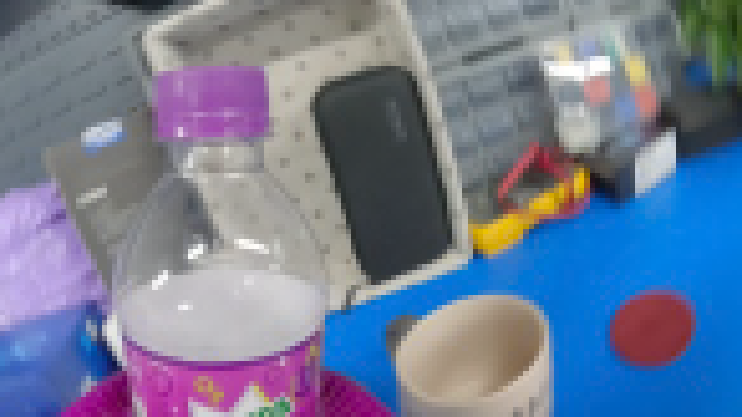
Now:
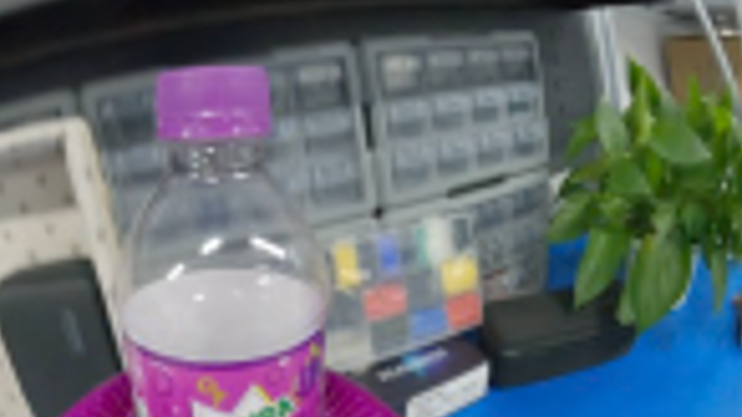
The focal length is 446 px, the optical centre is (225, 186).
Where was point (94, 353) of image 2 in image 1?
[413, 141]
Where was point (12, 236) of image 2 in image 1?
[306, 66]
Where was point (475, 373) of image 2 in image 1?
[667, 143]
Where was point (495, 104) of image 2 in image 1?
out of view
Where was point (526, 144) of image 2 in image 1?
out of view
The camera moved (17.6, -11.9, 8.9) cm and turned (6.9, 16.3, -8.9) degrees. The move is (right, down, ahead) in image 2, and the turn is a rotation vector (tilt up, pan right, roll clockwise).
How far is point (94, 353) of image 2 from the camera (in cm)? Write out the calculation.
Match in image 1: (413, 141)
Lens distortion: too large to triangulate
Depth: about 35.1 cm
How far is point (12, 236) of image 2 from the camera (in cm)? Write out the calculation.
Match in image 1: (306, 66)
Lens distortion: too large to triangulate
Depth: about 40.3 cm
